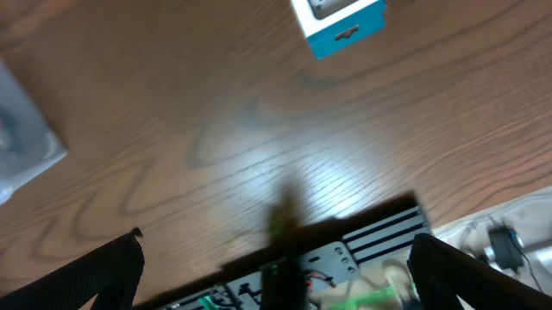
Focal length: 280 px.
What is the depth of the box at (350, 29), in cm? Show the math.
Physical span ≈ 7.8 cm
Opposite edges: (302, 29), (379, 29)
Span in the image = 379 − 302 = 77 px
Distance from the camera = focal length × physical span ÷ span in the image = 280 × 7.8 ÷ 77 = 28.4 cm
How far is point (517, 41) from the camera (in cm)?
27.0
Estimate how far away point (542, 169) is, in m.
0.319
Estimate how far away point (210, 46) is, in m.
0.299
